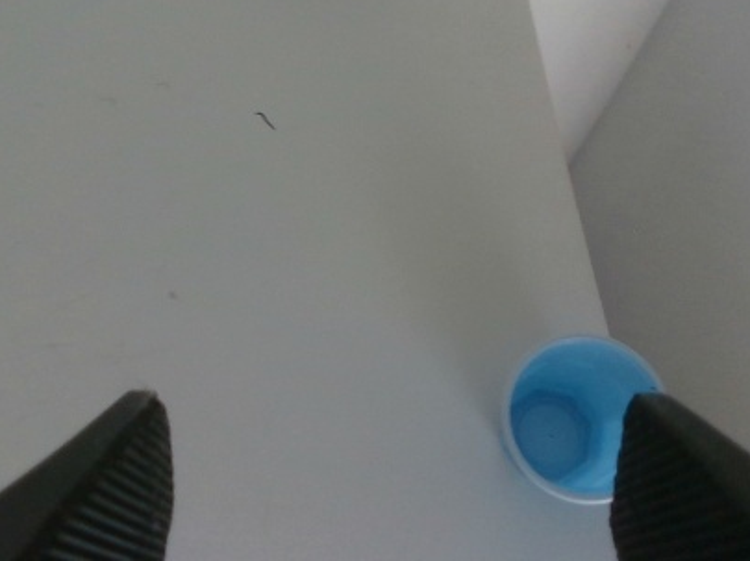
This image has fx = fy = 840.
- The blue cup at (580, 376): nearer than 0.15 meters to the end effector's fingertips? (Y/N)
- N
